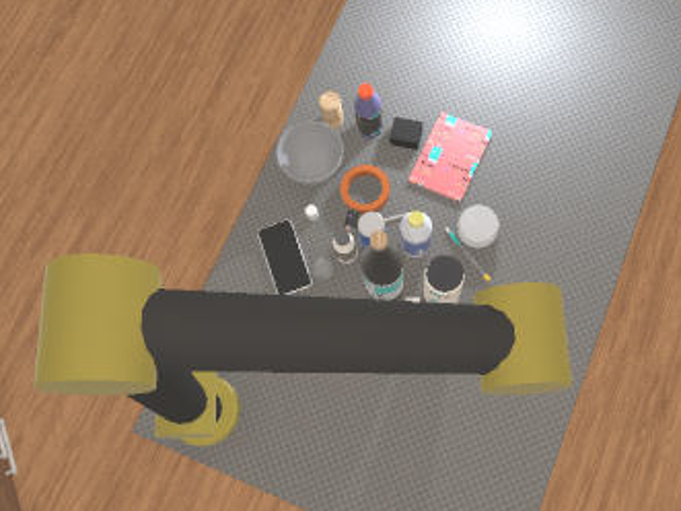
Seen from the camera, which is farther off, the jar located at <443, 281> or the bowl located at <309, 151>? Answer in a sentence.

The bowl is the more distant one.

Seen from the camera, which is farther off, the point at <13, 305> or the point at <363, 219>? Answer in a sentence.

The point at <13, 305> is the more distant one.

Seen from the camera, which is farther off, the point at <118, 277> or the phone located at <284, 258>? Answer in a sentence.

The phone located at <284, 258> is the more distant one.

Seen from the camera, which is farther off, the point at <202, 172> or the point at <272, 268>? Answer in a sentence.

The point at <202, 172> is the more distant one.

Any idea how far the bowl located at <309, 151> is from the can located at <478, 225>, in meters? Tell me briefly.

Approximately 0.41 m.

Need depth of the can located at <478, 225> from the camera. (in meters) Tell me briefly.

About 1.41 m.

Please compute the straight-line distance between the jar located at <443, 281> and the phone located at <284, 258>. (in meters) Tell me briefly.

Straight line: 0.36 m.

